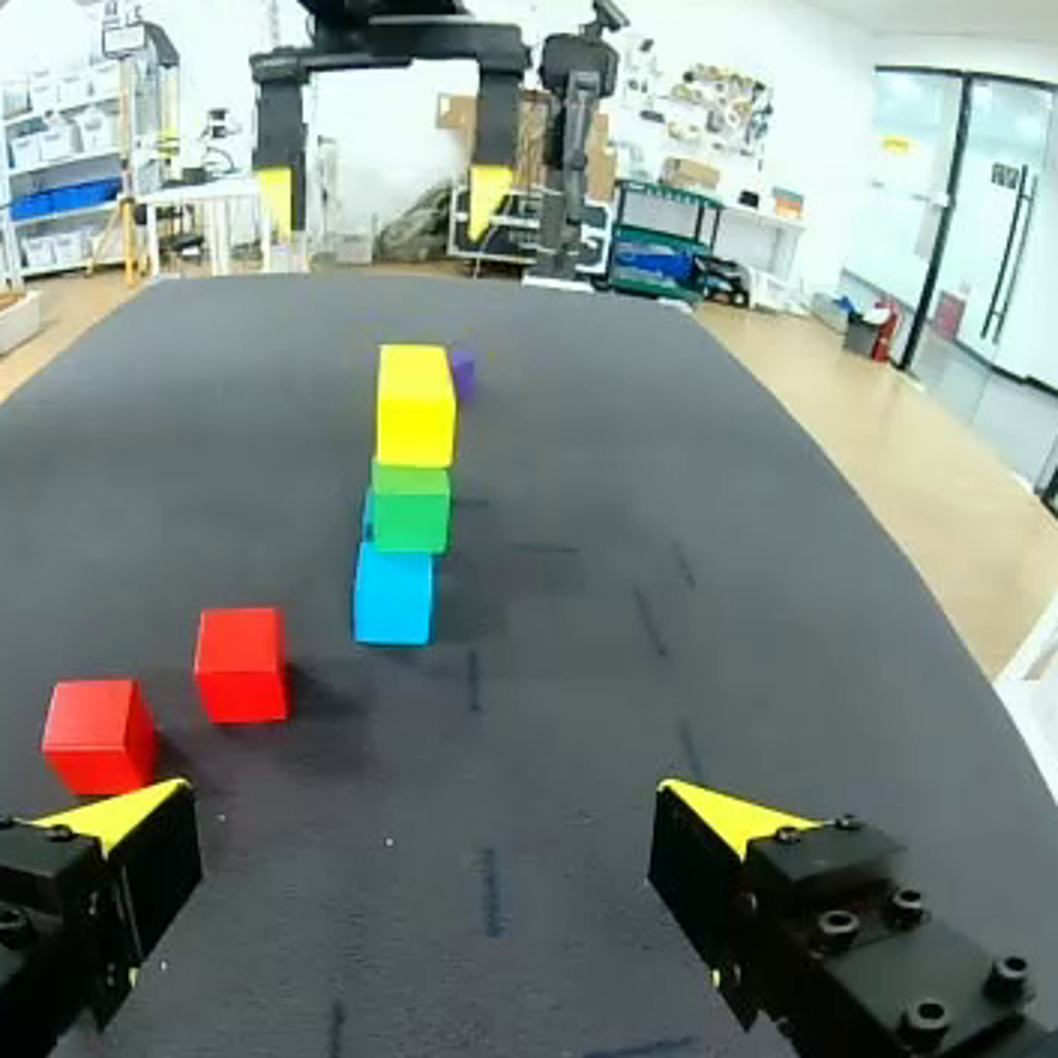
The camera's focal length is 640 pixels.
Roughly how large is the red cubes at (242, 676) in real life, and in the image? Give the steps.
Actual size ~ 4.2 cm
Endpoints: (242, 609), (242, 723)
Apparent size = 723 - 609 = 114 px
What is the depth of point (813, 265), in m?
3.863
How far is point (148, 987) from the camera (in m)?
0.142
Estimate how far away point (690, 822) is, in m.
0.087
